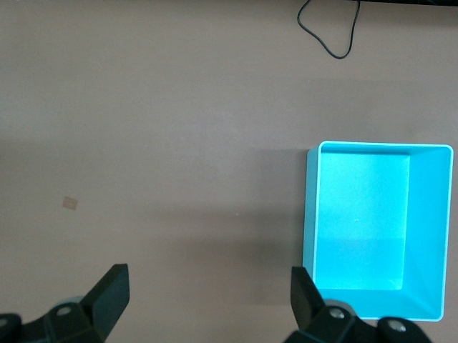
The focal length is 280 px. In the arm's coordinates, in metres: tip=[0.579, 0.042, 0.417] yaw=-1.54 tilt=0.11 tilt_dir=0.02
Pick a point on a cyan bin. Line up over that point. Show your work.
Cyan bin: pixel (311, 214)
Going straight down, the gripper lands at: (223, 200)
Offset right in the picture ≈ 0.162 m
Offset up in the picture ≈ -0.022 m
Picture right, in the arm's axes = (cos(yaw), sin(yaw)) = (cos(-1.54), sin(-1.54)) = (0.031, -1.000)
Picture up, in the arm's axes = (-sin(yaw), cos(yaw)) = (1.000, 0.031)
Move = offset right × picture right + offset up × picture up = 0.162 × (0.031, -1.000) + (-0.022) × (1.000, 0.031) = (-0.017, -0.163) m
Target = tip + move = (0.579, 0.042) + (-0.017, -0.163) = (0.562, -0.121) m
Length of the move = √((-0.017)² + (-0.163)²) = 0.164 m
Lined up before the move (within 0.02 m)? 0.164 ≥ 0.02, so no
